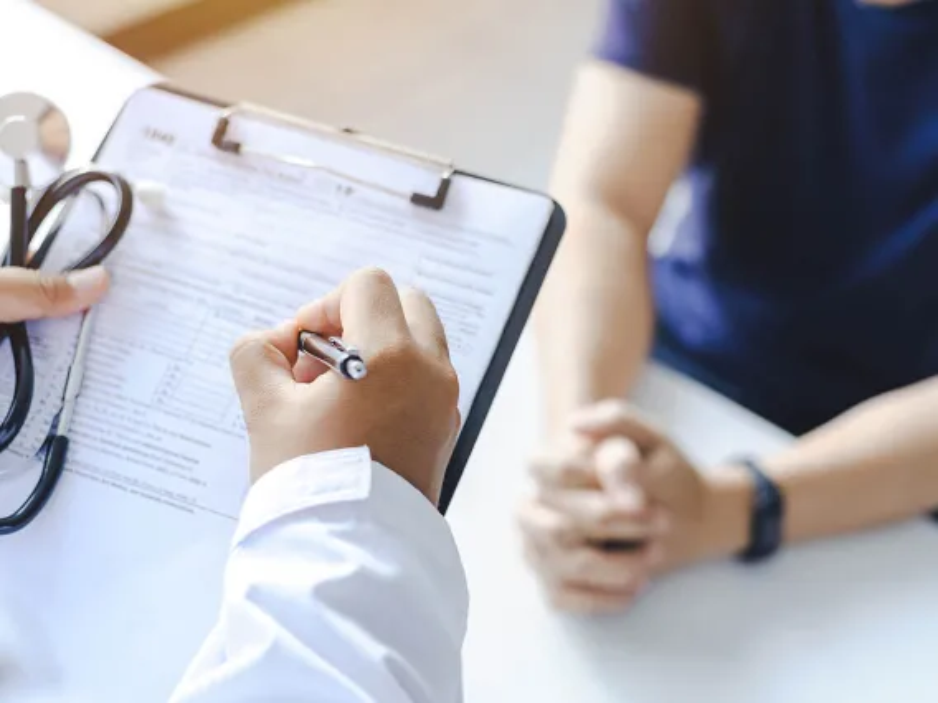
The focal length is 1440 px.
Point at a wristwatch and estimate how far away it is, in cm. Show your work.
Position in the image: (763, 515)
Edges: (753, 459), (763, 560)
Size in pixels = √((763 − 753)² + (560 − 459)²) = 101 px
Actual size ≈ 6.0 cm
Depth = focal length × actual size ÷ size in pixels = 1440 × 6.0 ÷ 101 = 85.5 cm
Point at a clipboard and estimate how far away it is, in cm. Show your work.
Position in the image: (420, 203)
Edges: (169, 84), (512, 352)
Size in pixels = √((512 − 169)² + (352 − 84)²) = 435 px
Actual size ≈ 24.2 cm
Depth = focal length × actual size ÷ size in pixels = 1440 × 24.2 ÷ 435 = 80.1 cm
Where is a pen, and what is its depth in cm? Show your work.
Position in the image: (334, 355)
Edges: (299, 335), (367, 373)
Size in pixels = √((367 − 299)² + (373 − 335)²) = 78 px
Actual size ≈ 3.7 cm
Depth = focal length × actual size ÷ size in pixels = 1440 × 3.7 ÷ 78 = 68.3 cm
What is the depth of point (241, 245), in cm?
81.8
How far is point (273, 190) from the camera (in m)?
0.83
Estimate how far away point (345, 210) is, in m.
0.82
